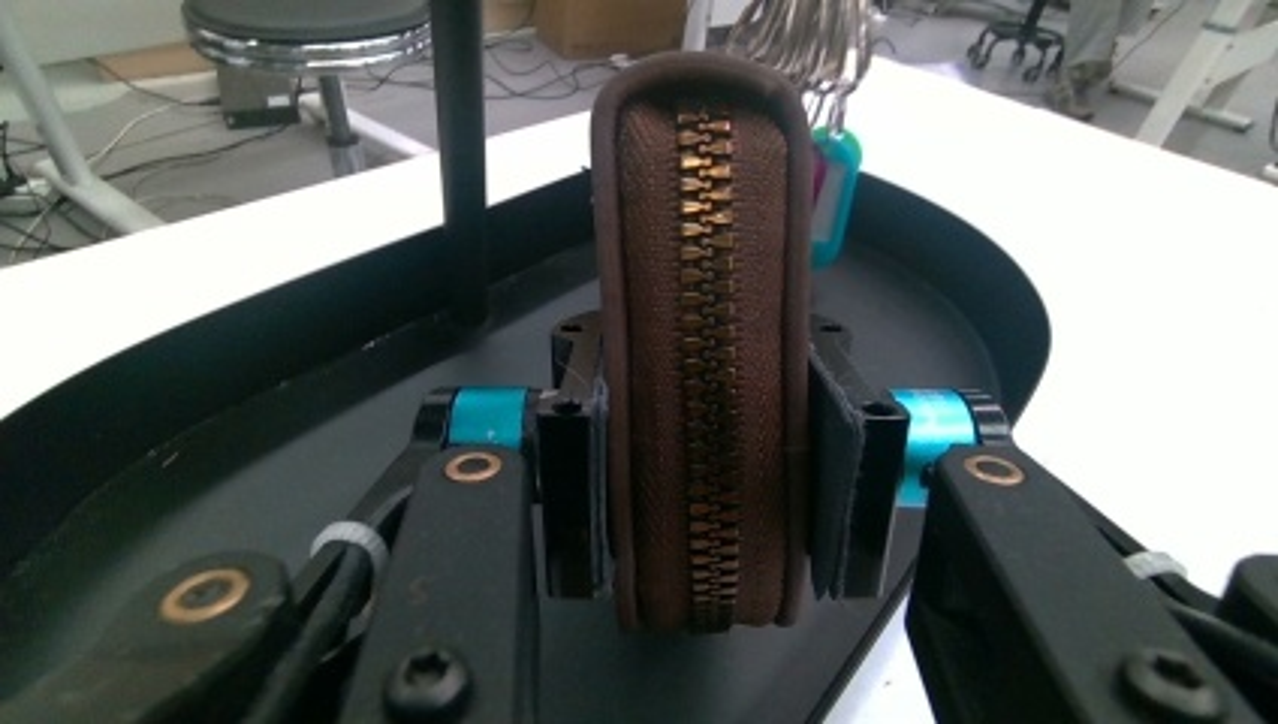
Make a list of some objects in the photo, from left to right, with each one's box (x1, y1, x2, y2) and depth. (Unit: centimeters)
- black tray: [0, 172, 1049, 721], 16.8 cm
- teal plastic tag: [811, 127, 862, 268], 20.9 cm
- office chair: [968, 0, 1064, 81], 273.4 cm

